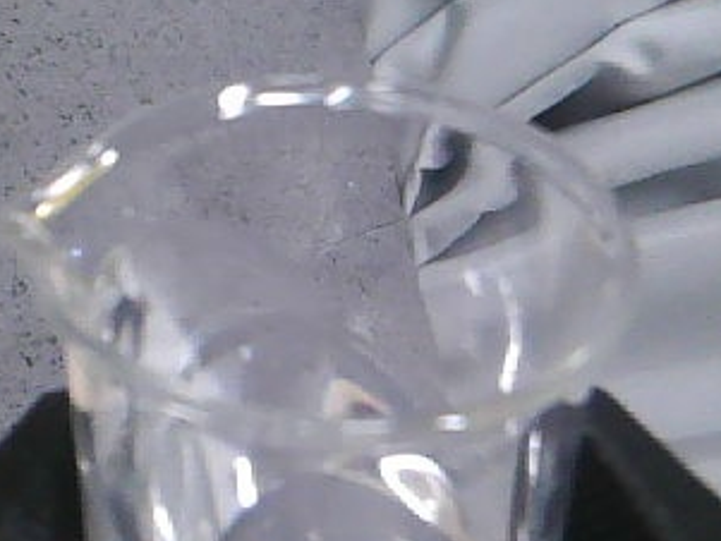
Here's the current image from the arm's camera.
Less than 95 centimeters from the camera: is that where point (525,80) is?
yes
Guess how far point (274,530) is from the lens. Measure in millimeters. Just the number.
79
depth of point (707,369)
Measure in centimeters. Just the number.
57
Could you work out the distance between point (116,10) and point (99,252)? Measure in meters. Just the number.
0.35
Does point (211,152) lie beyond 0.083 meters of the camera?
yes
